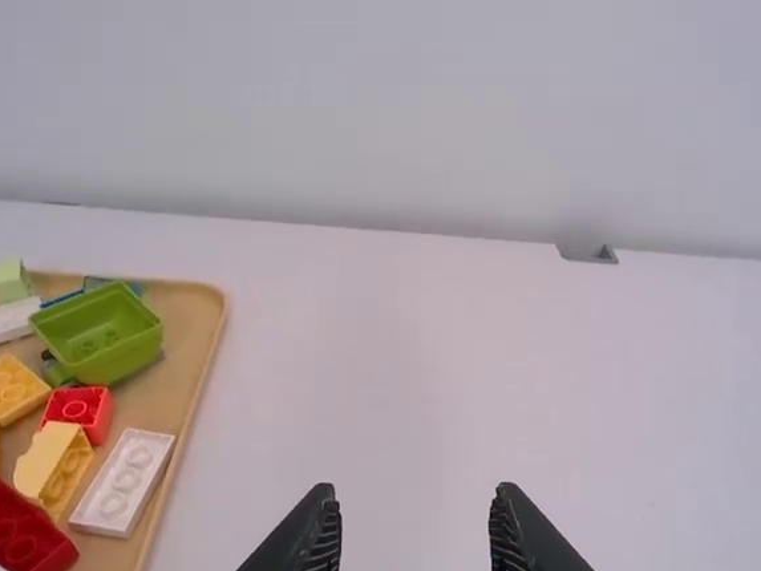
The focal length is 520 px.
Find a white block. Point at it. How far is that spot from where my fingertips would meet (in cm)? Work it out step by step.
Where the fingertips would meet: at (413, 512), depth ~ 9.5 cm
White block: at (124, 484), depth ~ 30.7 cm
Ahead = object depth - fingertip depth = 30.7 - 9.5 = 21.2 cm
Right of the fingertips ~ -17.2 cm
Down from the fingertips ~ 6.1 cm
Distance = sqrt(ahead**2 + right**2 + down**2) = sqrt(21.2**2 + (-17.2)**2 + 6.1**2) = 28.0 cm
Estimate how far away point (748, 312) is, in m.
0.53
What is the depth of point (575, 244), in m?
0.62
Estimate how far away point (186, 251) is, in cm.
49.4
